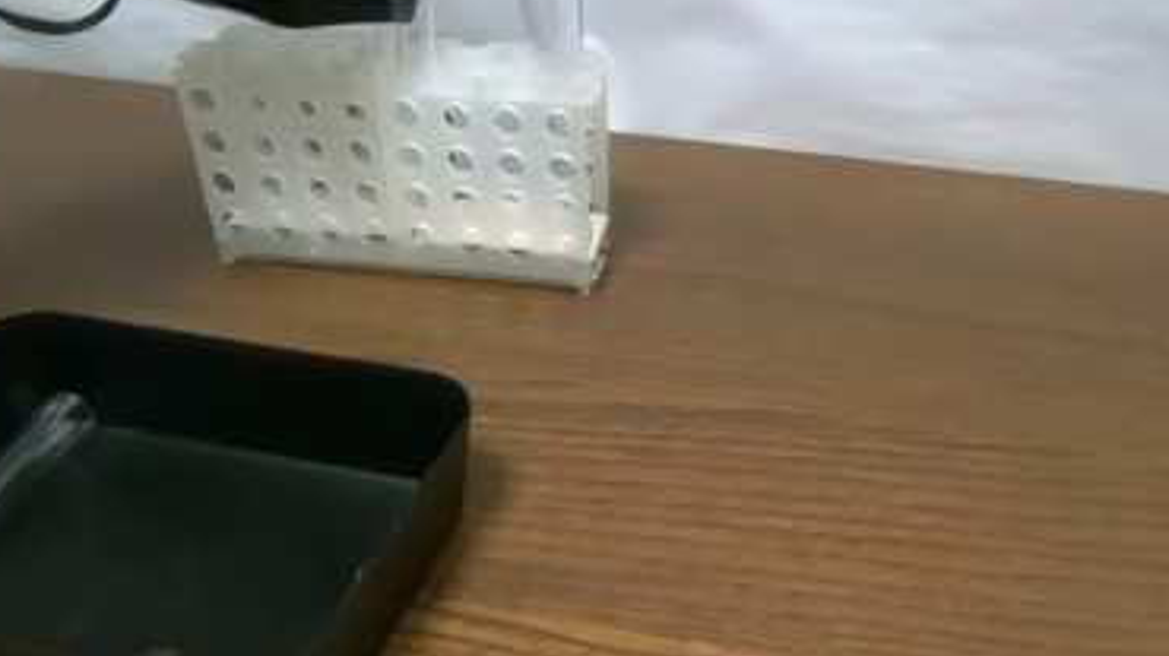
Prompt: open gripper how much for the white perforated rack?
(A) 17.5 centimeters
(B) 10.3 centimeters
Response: B

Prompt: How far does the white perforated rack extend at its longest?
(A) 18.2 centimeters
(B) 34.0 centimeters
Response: A

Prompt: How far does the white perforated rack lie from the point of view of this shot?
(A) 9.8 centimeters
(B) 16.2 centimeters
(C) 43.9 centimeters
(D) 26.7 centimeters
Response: C

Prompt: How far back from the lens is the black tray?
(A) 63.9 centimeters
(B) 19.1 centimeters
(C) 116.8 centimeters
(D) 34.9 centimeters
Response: D

